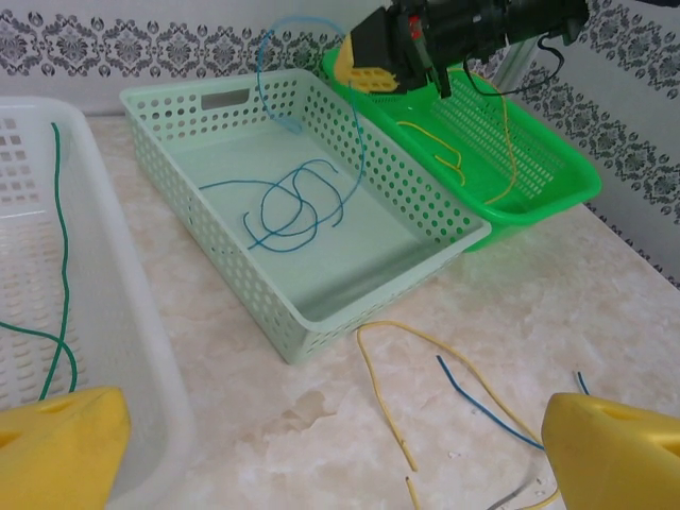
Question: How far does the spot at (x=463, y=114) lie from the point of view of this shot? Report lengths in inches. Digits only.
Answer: 26.9

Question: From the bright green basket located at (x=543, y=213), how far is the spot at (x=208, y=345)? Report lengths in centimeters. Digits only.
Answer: 37.3

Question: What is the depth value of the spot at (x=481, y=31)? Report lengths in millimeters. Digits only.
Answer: 329

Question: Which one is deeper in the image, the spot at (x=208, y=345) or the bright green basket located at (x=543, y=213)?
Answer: bright green basket located at (x=543, y=213)

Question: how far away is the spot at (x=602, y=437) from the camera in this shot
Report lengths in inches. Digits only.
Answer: 3.0

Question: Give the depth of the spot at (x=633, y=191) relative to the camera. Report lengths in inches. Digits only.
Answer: 27.3

